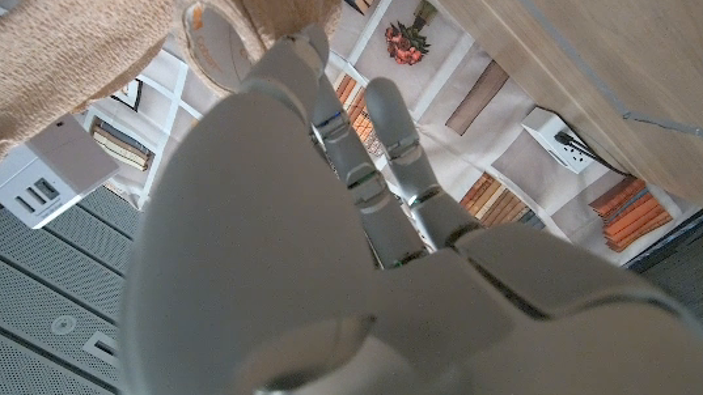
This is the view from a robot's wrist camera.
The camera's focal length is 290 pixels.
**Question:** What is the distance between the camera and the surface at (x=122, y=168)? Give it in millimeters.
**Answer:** approximately 754 mm

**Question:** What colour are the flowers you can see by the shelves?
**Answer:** The flowers are red.

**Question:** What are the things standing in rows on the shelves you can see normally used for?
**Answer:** They are books, which are normally used for reading.

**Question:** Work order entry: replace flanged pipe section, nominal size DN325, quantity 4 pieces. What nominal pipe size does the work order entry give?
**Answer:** DN325

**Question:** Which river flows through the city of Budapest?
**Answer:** The Danube

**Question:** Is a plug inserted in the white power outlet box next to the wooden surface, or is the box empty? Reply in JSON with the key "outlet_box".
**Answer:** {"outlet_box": "plug inserted"}

